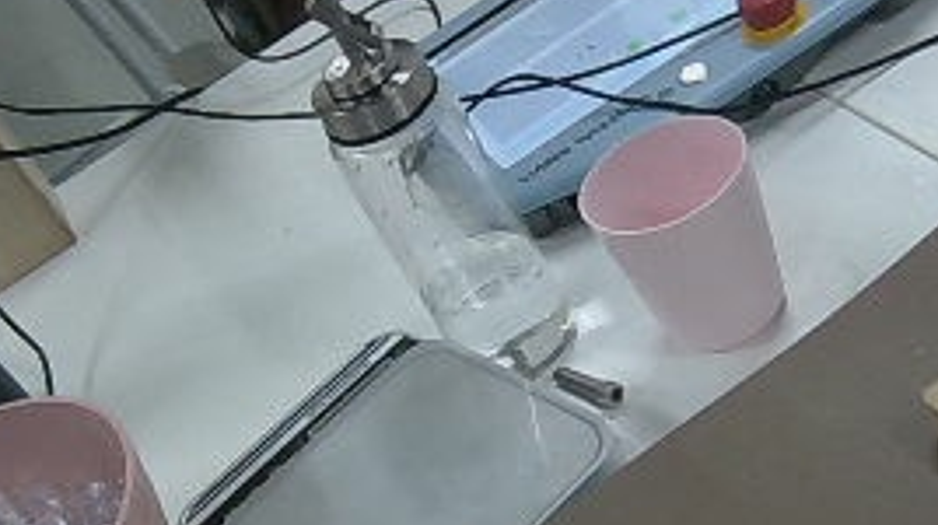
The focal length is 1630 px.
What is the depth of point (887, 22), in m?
0.841
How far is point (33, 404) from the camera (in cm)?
72.3
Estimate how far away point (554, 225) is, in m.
0.829
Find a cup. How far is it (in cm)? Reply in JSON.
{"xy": [670, 201], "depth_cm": 69.8}
